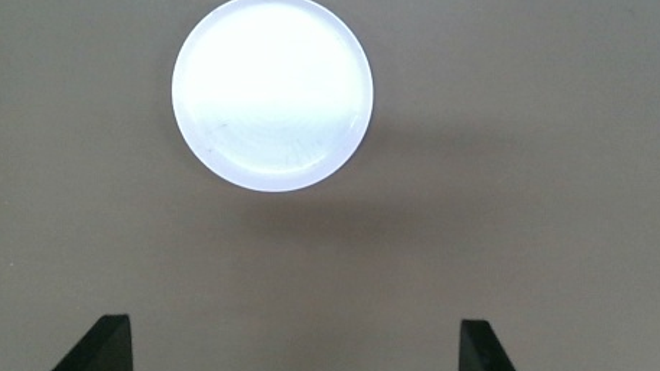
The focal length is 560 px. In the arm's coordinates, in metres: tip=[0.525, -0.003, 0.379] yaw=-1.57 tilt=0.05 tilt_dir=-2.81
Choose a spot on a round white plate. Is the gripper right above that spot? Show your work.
Round white plate: pixel (273, 91)
Going straight down, the gripper lands at: (315, 128)
Offset right in the picture: about -0.038 m
Offset up in the picture: about 0.036 m
Picture right, in the arm's axes = (cos(yaw), sin(yaw)) = (cos(-1.57), sin(-1.57)) = (0.001, -1.000)
Picture up, in the arm's axes = (-sin(yaw), cos(yaw)) = (1.000, 0.001)
Move = offset right * picture right + offset up * picture up = -0.038 * (0.001, -1.000) + 0.036 * (1.000, 0.001) = (0.036, 0.038) m
Goal = tip + move = (0.525, -0.003) + (0.036, 0.038) = (0.561, 0.035) m
Length of the move = sqrt(0.036^2 + 0.038^2) = 0.052 m
Lined up (within 0.02 m)? 0.052 >= 0.02, so no
